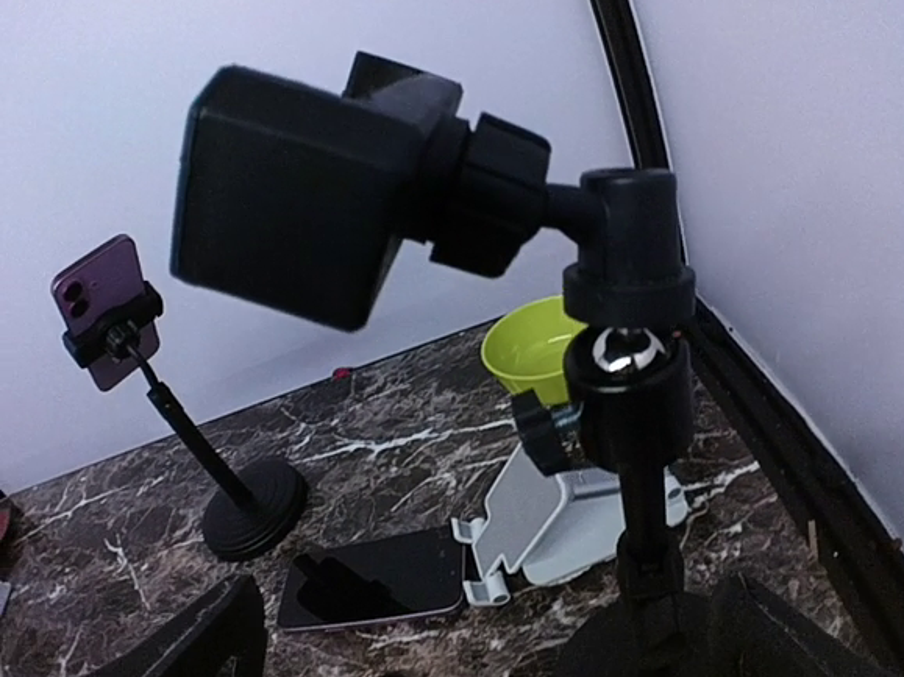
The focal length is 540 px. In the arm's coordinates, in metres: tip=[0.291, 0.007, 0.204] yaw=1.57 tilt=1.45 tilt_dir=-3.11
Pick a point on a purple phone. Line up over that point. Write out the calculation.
Purple phone: pixel (102, 281)
Going straight down, the gripper lands at: (486, 612)
Offset right in the picture ~ -0.266 m
Offset up in the picture ~ 0.231 m
Picture right, in the arm's axes = (cos(yaw), sin(yaw)) = (cos(1.57), sin(1.57)) = (0.001, 1.000)
Picture up, in the arm's axes = (-sin(yaw), cos(yaw)) = (-1.000, 0.001)
Move = offset right * picture right + offset up * picture up = -0.266 * (0.001, 1.000) + 0.231 * (-1.000, 0.001) = (-0.231, -0.266) m
Target = tip + move = (0.291, 0.007) + (-0.231, -0.266) = (0.060, -0.259) m
Length of the move = sqrt((-0.231)**2 + (-0.266)**2) = 0.352 m
Lined up before moving (within 0.02 m)? 0.352 >= 0.02, so no
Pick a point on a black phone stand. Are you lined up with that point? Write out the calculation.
Black phone stand: pixel (258, 504)
Going straight down, the gripper lands at: (486, 612)
Offset right in the picture ~ -0.269 m
Offset up in the picture ~ 0.230 m
Picture right, in the arm's axes = (cos(yaw), sin(yaw)) = (cos(1.57), sin(1.57)) = (0.001, 1.000)
Picture up, in the arm's axes = (-sin(yaw), cos(yaw)) = (-1.000, 0.001)
Move = offset right * picture right + offset up * picture up = -0.269 * (0.001, 1.000) + 0.230 * (-1.000, 0.001) = (-0.230, -0.269) m
Target = tip + move = (0.291, 0.007) + (-0.230, -0.269) = (0.061, -0.262) m
Length of the move = sqrt((-0.230)**2 + (-0.269)**2) = 0.354 m
Lined up (within 0.02 m)? 0.354 >= 0.02, so no
